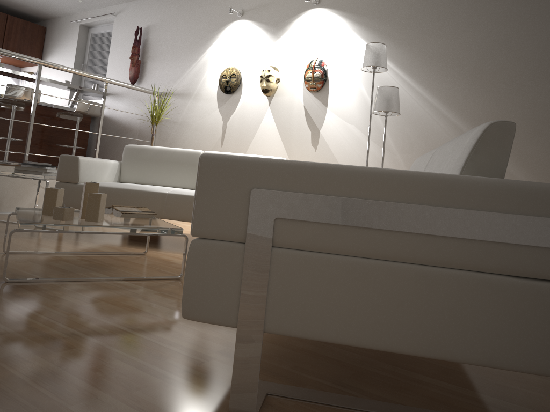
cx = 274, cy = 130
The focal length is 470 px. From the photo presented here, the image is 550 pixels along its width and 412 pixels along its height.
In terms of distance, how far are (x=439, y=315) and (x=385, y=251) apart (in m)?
0.17

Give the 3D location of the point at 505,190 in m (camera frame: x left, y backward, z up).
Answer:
(-0.49, -1.01, -0.13)

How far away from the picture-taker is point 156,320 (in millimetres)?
1658

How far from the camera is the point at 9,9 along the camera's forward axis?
24.1 feet

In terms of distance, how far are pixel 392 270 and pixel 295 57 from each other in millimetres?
3882

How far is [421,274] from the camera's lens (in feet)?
3.32

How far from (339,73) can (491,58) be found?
132 cm

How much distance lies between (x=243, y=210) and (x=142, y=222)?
149 centimetres

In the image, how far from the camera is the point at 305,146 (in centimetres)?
454

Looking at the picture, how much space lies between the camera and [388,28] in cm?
422

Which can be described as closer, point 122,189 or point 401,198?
point 401,198

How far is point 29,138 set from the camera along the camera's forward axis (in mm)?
4528

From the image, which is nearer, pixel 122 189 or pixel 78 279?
pixel 78 279

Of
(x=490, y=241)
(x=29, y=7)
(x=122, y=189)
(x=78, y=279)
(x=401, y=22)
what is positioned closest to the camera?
(x=490, y=241)

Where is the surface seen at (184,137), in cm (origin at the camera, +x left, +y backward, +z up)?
(106, -550, -8)

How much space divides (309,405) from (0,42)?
7.58 metres

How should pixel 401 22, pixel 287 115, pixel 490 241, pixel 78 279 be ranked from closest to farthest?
pixel 490 241 → pixel 78 279 → pixel 401 22 → pixel 287 115

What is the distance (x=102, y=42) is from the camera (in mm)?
6984

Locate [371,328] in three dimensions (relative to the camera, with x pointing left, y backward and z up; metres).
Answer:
(-0.21, -1.02, -0.43)

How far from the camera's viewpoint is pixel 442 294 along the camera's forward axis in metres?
1.00

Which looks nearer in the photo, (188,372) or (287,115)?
(188,372)

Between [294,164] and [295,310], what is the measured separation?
0.33 meters

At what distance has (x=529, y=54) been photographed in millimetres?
3535
